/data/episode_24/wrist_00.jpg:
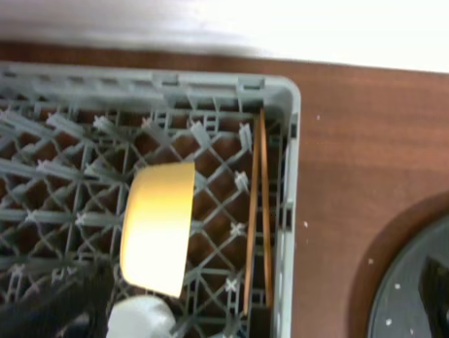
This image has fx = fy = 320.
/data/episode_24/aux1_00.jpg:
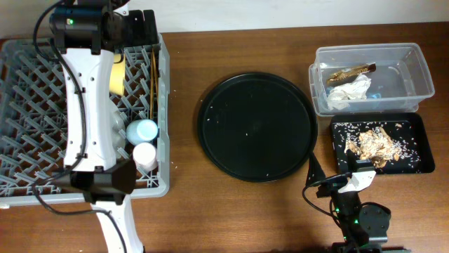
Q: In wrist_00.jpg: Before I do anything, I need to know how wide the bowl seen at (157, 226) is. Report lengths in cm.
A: 5.2 centimeters
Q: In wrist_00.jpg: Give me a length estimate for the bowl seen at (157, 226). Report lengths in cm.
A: 10.3 centimeters
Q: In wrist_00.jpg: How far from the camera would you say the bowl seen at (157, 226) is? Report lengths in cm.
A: 24.0 centimeters
